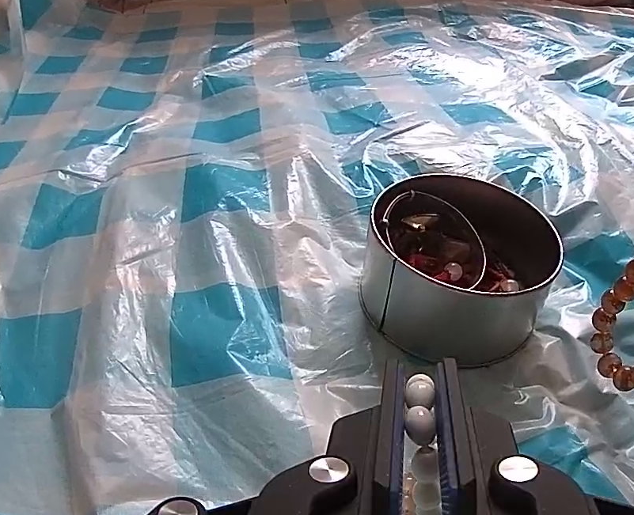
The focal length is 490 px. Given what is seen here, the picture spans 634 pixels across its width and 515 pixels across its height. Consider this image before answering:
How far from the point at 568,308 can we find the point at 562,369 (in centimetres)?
4.1

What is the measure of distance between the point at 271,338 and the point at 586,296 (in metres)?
0.17

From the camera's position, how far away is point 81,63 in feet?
1.71

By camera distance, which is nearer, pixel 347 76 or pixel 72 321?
pixel 72 321

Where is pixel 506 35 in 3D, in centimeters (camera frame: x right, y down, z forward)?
(26.4, -32.6, 62.1)

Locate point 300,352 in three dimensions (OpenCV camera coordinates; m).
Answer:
(-0.008, 0.043, 0.221)

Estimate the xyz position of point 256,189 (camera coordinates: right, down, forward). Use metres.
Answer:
(-0.039, -0.042, 0.304)

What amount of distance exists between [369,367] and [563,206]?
173 millimetres

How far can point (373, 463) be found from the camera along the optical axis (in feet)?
0.27

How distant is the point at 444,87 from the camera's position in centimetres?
46.8

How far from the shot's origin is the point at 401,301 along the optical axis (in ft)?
0.71

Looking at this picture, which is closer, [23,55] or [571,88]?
[23,55]

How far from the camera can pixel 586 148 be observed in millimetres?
327

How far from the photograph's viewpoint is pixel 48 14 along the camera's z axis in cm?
55.5

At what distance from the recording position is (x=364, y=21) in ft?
2.09

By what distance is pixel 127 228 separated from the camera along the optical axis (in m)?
0.27

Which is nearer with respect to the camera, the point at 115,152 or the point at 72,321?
the point at 72,321

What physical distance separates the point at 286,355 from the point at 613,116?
1.496ft

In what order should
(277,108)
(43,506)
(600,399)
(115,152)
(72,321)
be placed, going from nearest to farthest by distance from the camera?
(43,506) < (600,399) < (72,321) < (115,152) < (277,108)

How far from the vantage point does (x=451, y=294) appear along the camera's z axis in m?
0.20

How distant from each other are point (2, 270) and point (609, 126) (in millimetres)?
519

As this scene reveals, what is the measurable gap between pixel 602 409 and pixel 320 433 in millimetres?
132

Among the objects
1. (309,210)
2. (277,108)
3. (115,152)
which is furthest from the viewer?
(277,108)
